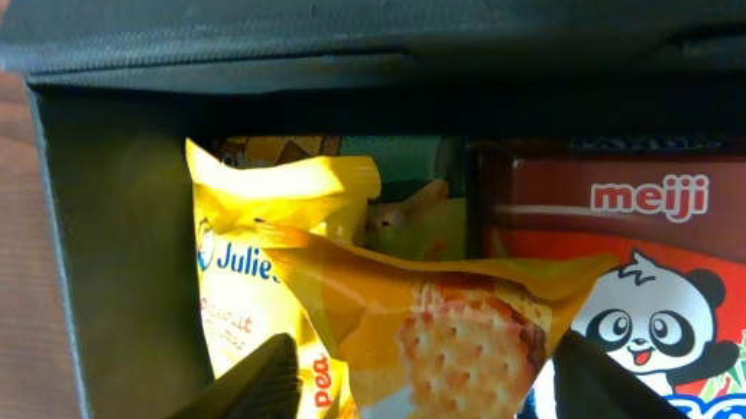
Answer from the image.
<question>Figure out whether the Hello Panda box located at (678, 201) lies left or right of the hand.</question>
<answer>right</answer>
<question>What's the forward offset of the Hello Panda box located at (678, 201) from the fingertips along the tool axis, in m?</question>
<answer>0.017 meters</answer>
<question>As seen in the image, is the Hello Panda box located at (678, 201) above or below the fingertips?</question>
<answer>above</answer>
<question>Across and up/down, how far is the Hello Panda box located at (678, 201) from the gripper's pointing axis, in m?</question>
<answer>0.054 meters to the right, 0.030 meters up</answer>
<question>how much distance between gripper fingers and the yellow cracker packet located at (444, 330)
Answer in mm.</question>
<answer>20 millimeters</answer>
